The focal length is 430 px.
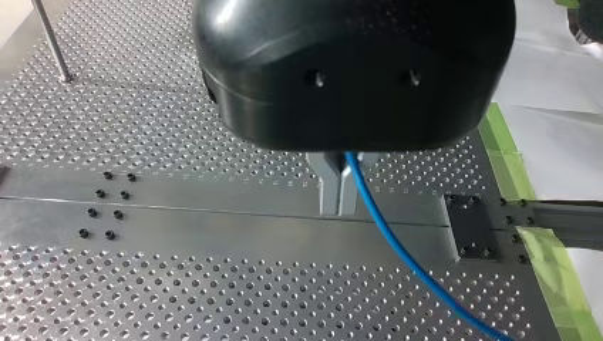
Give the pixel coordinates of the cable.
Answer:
[398, 249]

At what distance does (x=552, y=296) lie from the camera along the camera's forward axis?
1.669ft

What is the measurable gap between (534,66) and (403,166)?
434mm

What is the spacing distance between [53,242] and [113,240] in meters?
0.07

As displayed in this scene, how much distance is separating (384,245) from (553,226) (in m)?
0.24

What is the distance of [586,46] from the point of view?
94.4 centimetres

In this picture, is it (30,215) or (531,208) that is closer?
(30,215)

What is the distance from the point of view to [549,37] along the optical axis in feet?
3.08

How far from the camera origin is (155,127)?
633mm

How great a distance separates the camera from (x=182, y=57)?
746 mm

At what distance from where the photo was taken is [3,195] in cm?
53.2

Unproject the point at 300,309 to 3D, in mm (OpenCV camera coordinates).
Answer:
(-6, 137, 472)

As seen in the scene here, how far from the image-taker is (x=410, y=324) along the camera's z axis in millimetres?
471

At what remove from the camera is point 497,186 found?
615mm

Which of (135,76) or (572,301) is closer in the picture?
(572,301)

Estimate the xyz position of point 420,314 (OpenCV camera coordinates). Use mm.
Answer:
(126, 145, 479)

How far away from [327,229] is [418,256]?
11.6cm

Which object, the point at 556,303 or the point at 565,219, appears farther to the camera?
the point at 565,219
